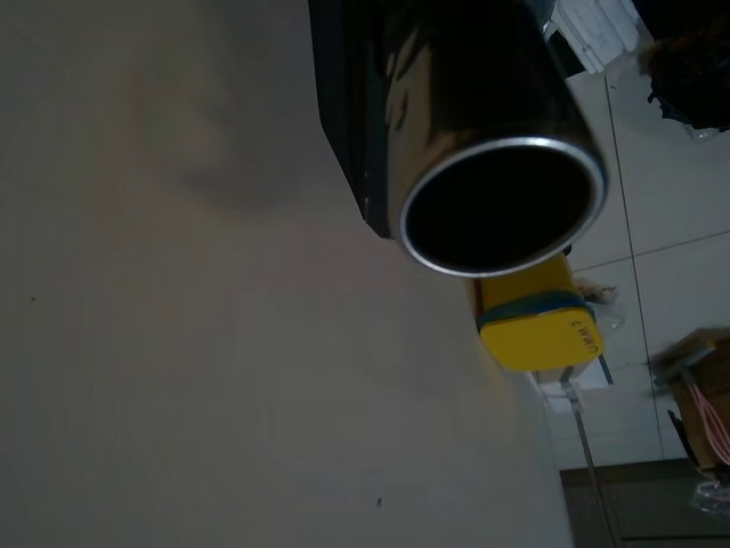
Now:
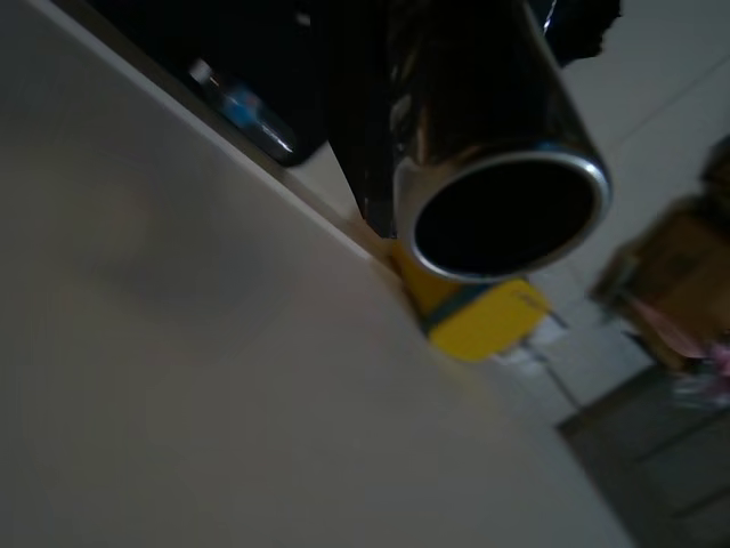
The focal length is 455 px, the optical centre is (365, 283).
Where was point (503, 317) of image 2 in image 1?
[555, 342]
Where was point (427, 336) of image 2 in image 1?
[479, 329]
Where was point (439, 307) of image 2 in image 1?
[501, 309]
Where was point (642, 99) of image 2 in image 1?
out of view
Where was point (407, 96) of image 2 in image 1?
on the gripper
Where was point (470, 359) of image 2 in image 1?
[508, 366]
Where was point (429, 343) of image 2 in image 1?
[479, 336]
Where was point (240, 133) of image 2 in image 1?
hidden
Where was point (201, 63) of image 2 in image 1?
hidden
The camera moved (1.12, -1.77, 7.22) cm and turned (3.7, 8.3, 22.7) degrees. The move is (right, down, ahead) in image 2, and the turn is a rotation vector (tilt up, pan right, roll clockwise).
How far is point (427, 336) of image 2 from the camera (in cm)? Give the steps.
In image 1: (479, 329)
Lens distortion: small
Corrected for the turn = (479, 329) rotated by (-3.7, -8.3, -22.7) degrees = (427, 323)
Disparity in y = 323 - 336 = -13 px
Pixels from centre = 323 - 283 = 40 px
Depth = (focal length * move down - pixels from centre * move ahead) / disparity = (455 * (-1.77) - 40 * 7.22) / (-13) = (-805.35 - 288.8) / (-13) = -1094.15 / (-13) = 84.2 cm
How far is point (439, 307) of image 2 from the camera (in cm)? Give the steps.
In image 1: (501, 309)
Lens distortion: small
Corrected for the turn = (501, 309) rotated by (-3.7, -8.3, -22.7) degrees = (439, 296)
Disparity in y = 296 - 307 = -11 px
Pixels from centre = 296 - 283 = 13 px
Depth = (focal length * move down - pixels from centre * move ahead) / disparity = (455 * (-1.77) - 13 * 7.22) / (-11) = (-805.35 - 93.86) / (-11) = -899.21 / (-11) = 81.7 cm
